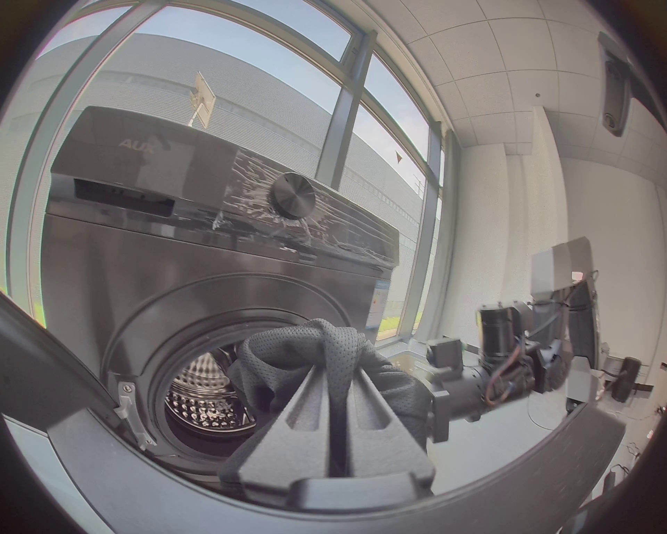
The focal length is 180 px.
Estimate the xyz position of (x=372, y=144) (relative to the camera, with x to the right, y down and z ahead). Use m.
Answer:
(0.320, -0.989, 1.279)

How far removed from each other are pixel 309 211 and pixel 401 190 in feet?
5.585

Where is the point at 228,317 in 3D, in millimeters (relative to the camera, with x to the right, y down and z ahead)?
(-130, 63, 201)

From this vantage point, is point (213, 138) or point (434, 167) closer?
point (213, 138)

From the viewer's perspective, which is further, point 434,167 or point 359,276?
point 434,167

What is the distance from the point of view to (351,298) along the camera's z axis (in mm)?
327

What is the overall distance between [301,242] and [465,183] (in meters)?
2.889

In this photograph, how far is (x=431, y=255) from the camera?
208.1cm

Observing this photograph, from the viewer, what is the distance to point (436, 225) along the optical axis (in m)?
2.084

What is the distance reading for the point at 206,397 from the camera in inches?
16.53

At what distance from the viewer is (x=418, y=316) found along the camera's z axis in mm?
2054

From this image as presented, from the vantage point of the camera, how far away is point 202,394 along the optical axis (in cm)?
41.7

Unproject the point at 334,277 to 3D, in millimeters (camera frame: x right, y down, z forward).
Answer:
(2, 17, 290)

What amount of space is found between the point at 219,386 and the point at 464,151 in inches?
141.10

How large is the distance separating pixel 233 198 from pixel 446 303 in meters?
2.565

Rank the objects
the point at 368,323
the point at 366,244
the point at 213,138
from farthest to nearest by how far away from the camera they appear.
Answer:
the point at 368,323 → the point at 366,244 → the point at 213,138

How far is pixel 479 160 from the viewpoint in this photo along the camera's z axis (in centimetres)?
192.2

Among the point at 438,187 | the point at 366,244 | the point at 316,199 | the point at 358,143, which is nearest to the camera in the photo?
the point at 316,199

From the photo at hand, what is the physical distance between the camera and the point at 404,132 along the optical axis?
4.714 feet

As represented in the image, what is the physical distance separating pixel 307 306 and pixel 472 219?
263.2 cm

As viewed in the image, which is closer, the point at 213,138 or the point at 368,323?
the point at 213,138

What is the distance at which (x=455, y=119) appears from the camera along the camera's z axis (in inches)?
67.19

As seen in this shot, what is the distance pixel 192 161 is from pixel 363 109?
1.588 meters
